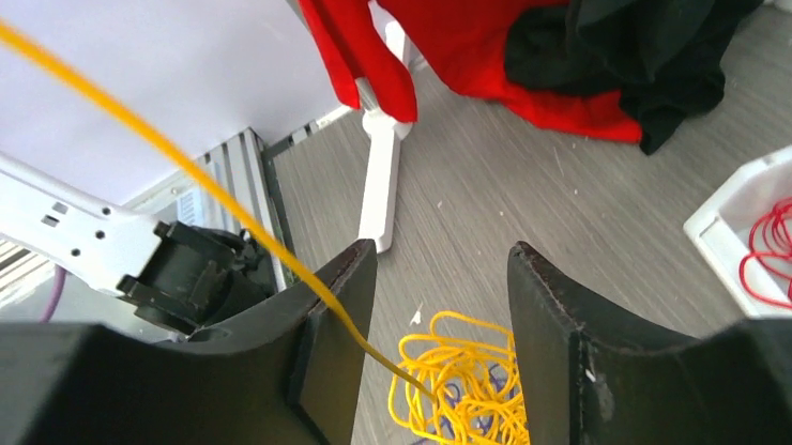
Input: What's the along-axis gap between the gripper tips and the white bin at (786, 174)? Round it.
Output: 13 cm.
Input: Which way should I jog the tool to line it up with the white bin at (786, 174), left or right?
Output: Right.
